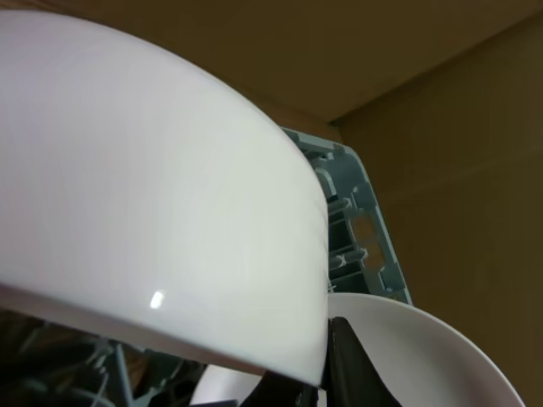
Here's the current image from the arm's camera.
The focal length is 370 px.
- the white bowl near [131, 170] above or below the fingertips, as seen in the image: above
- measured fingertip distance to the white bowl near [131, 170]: 6 cm
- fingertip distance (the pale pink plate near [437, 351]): 12 cm
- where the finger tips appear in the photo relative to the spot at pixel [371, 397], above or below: above
